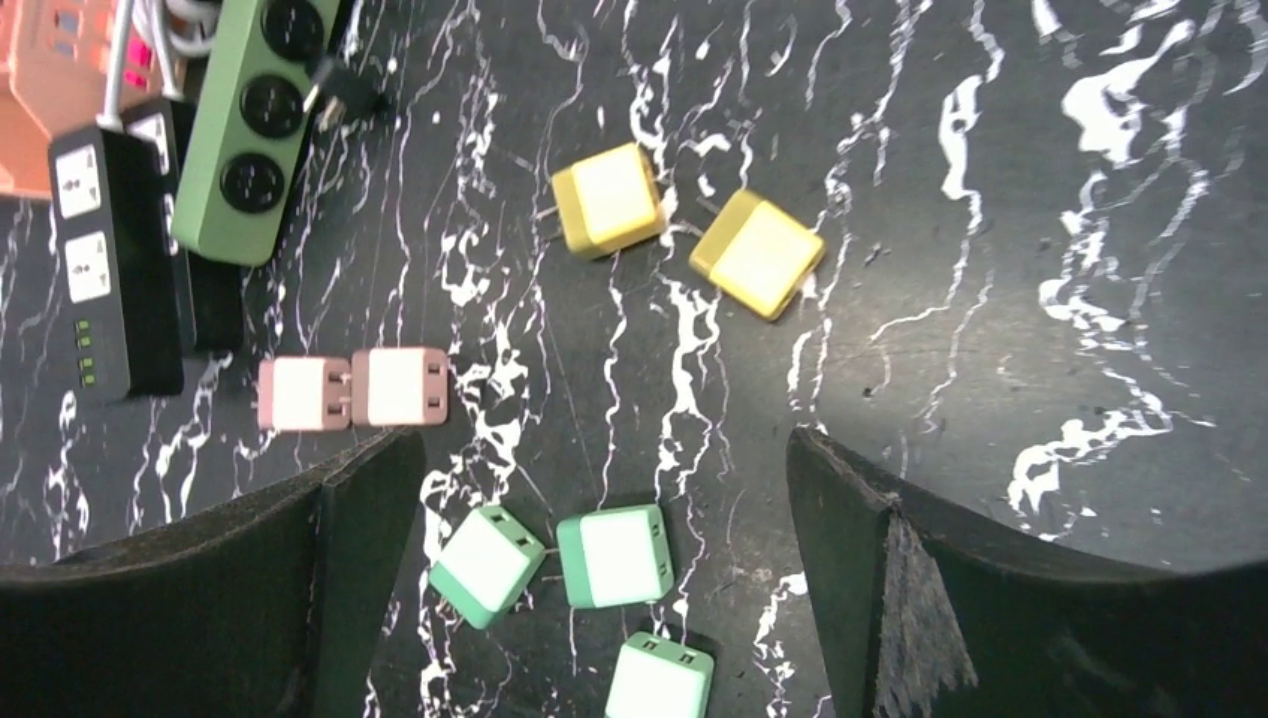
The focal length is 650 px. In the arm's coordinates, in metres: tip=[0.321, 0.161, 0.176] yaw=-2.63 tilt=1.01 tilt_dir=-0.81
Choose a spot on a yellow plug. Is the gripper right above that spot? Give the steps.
Yellow plug: at (758, 253)
Where the gripper would land: (742, 433)
Gap right in the image ≈ 0.015 m
Gap up in the image ≈ 0.075 m
Image right, in the arm's axes = (cos(yaw), sin(yaw)) = (cos(-2.63), sin(-2.63)) = (-0.872, -0.490)
Image up, in the arm's axes = (-sin(yaw), cos(yaw)) = (0.490, -0.872)
Move = gap right * image right + gap up * image up = 0.015 * (-0.872, -0.490) + 0.075 * (0.490, -0.872) = (0.024, -0.073) m
New position = tip + move = (0.321, 0.161) + (0.024, -0.073) = (0.345, 0.088) m
Length of the move = sqrt(0.024^2 + (-0.073)^2) = 0.077 m
Lined up (within 0.02 m)? 0.077 >= 0.02, so no
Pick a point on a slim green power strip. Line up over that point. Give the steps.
Slim green power strip: at (271, 30)
Where the gripper would land: (742, 433)
Gap right in the image ≈ -0.242 m
Gap up in the image ≈ 0.220 m
Image right, in the arm's axes = (cos(yaw), sin(yaw)) = (cos(-2.63), sin(-2.63)) = (-0.872, -0.490)
Image up, in the arm's axes = (-sin(yaw), cos(yaw)) = (0.490, -0.872)
Move = gap right * image right + gap up * image up = -0.242 * (-0.872, -0.490) + 0.220 * (0.490, -0.872) = (0.319, -0.073) m
New position = tip + move = (0.321, 0.161) + (0.319, -0.073) = (0.640, 0.088) m
Length of the move = sqrt(0.319^2 + (-0.073)^2) = 0.327 m
Lined up to begin with (within 0.02 m)? 0.327 >= 0.02, so no
